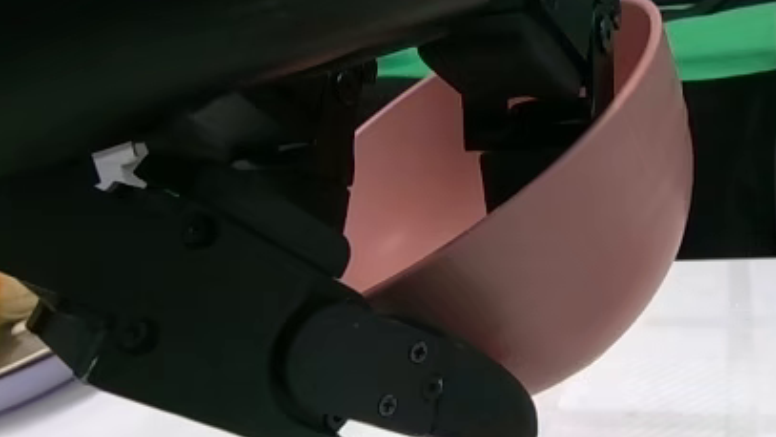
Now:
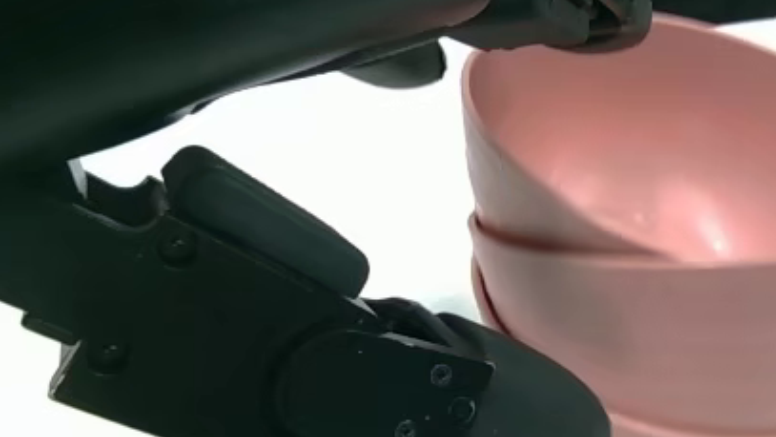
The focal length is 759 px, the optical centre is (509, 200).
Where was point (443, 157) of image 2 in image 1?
[721, 393]
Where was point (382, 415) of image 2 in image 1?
on the gripper
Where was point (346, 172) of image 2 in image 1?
[622, 408]
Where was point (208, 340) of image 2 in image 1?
on the gripper
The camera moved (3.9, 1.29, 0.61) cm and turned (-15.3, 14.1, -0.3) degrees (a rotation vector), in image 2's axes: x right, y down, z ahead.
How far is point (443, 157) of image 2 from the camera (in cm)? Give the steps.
Match in image 1: (721, 393)
Lens distortion: small
Corrected for the turn = (721, 393) rotated by (15.3, -14.1, 0.3) degrees = (524, 183)
Disparity in x = 524 - 443 = 81 px
Pixels from centre = 524 - 509 = 15 px
Depth = (focal length · move right - pixels from centre · move ahead) / disparity = (759 · 3.9 - 15 · 0.61) / 81 = (2960.1 - 9.15) / 81 = 2950.95 / 81 = 36.4 cm
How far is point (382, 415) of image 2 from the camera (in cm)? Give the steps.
Match in image 1: it moves with the camera, so can't triangulate
Depth by eye ≈ 9.3 cm
